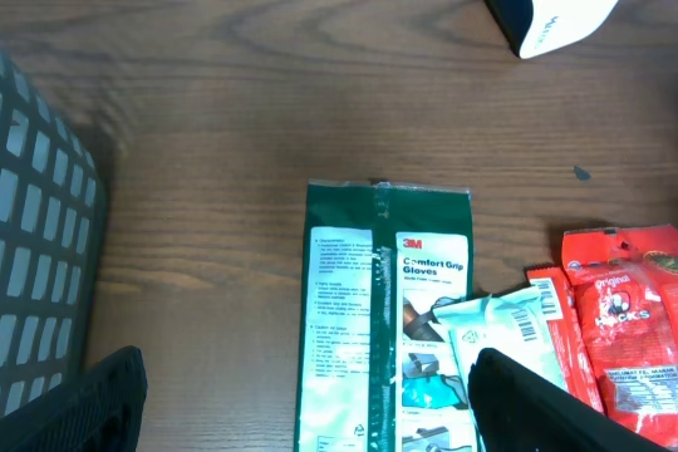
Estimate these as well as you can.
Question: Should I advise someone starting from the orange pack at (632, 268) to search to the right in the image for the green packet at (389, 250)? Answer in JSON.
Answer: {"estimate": "no"}

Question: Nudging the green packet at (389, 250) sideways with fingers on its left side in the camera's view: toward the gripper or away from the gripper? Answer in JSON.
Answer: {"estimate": "away from the gripper"}

